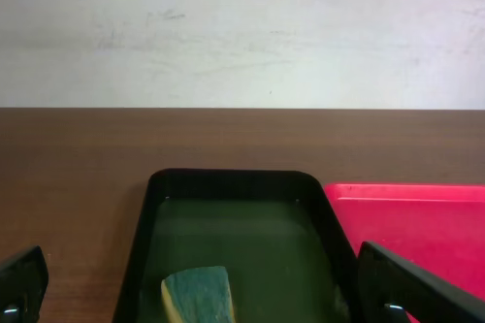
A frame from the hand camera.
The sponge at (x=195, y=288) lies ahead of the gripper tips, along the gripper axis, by 3.9 inches.
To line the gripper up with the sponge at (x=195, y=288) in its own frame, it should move 0.2 inches to the left and 5.1 inches down.
